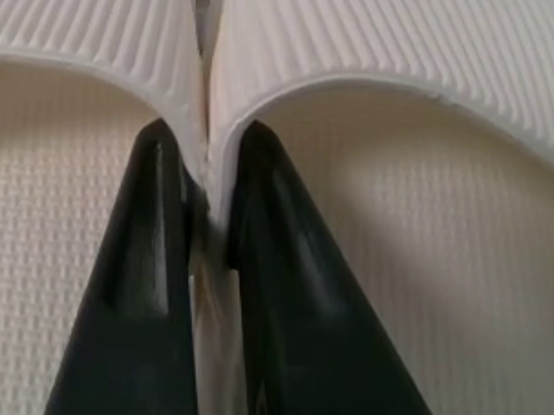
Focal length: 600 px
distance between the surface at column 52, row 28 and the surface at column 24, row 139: 4.0 centimeters
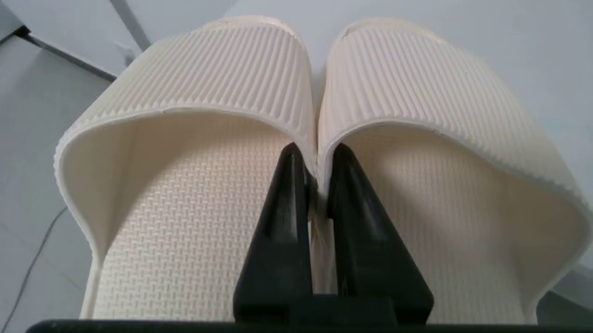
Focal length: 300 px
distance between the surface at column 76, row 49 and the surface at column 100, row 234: 164.3 centimeters
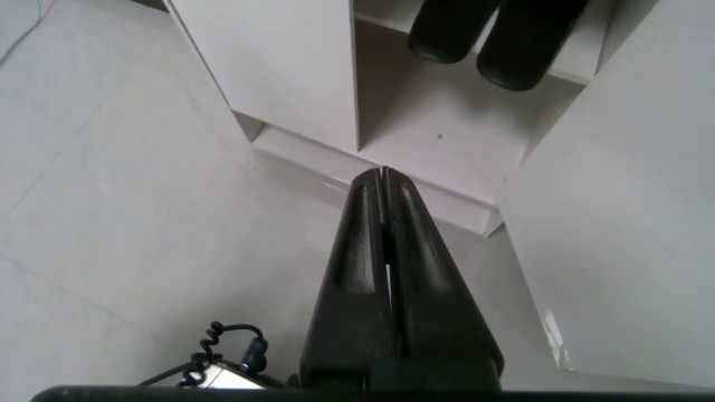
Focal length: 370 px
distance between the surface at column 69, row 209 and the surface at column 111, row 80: 36.1 centimeters
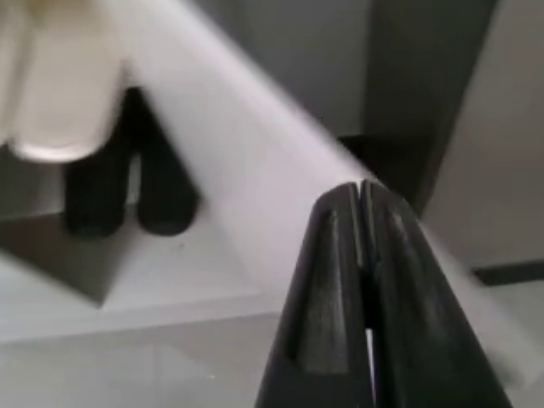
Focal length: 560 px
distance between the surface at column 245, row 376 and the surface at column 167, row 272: 24.8 centimeters
